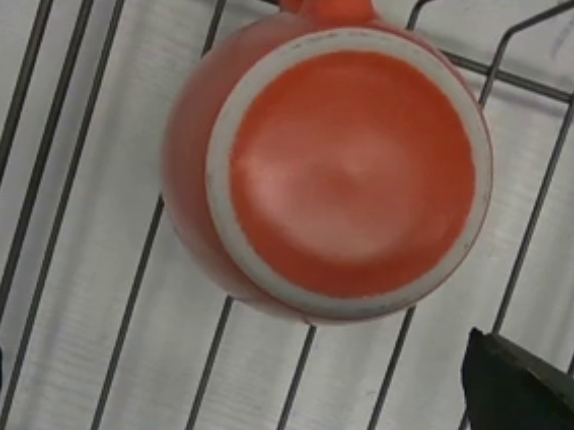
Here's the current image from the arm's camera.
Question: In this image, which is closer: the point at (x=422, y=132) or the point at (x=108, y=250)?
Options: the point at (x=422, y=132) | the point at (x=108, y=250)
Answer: the point at (x=422, y=132)

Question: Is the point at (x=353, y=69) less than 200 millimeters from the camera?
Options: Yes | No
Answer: Yes

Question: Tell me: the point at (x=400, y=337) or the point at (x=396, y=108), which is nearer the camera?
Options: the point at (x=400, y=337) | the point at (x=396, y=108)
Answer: the point at (x=396, y=108)

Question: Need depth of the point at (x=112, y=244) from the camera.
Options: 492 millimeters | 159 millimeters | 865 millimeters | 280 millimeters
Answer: 280 millimeters

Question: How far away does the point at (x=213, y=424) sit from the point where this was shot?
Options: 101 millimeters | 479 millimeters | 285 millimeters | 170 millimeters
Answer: 285 millimeters

